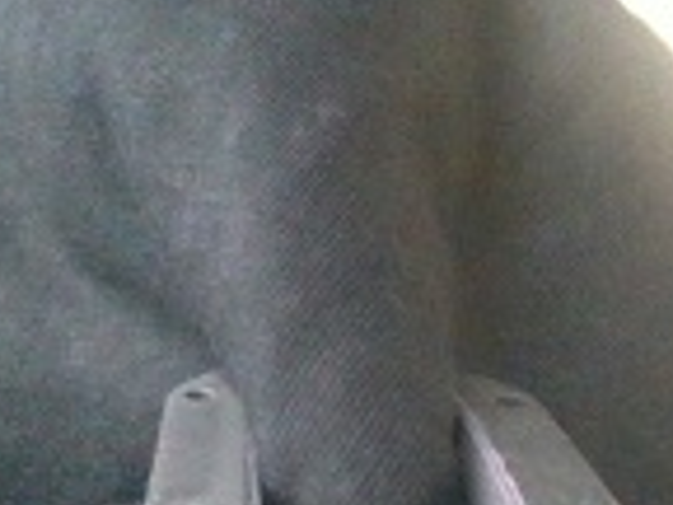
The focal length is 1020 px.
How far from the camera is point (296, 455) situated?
9.7cm

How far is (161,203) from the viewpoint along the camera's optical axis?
0.435 ft

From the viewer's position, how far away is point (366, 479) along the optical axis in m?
0.09

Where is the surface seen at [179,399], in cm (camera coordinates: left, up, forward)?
(1.7, -1.6, 10.8)

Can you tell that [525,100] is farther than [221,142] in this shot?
Yes

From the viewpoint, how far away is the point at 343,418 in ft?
0.33

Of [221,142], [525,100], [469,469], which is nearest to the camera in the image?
[469,469]

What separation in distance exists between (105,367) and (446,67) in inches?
2.51

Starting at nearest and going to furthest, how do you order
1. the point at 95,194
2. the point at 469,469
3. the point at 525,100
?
the point at 469,469
the point at 95,194
the point at 525,100

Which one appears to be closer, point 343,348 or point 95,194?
point 343,348

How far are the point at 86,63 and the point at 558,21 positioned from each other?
0.08 m

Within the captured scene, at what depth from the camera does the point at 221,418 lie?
10.2cm

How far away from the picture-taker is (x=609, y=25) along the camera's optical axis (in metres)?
0.18

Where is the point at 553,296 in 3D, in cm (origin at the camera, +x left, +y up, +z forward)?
(-3.5, -0.8, 17.1)

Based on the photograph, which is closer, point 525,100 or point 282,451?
point 282,451

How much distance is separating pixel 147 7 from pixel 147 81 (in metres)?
0.01

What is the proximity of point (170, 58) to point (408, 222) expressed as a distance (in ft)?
0.14

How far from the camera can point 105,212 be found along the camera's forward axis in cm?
14.7

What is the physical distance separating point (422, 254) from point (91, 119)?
62mm

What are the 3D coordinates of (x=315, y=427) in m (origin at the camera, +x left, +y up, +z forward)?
(0.002, -0.017, 0.099)

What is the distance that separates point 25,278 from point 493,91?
8.0 cm

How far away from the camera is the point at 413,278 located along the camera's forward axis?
4.52 inches

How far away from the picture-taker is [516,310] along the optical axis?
6.62 inches
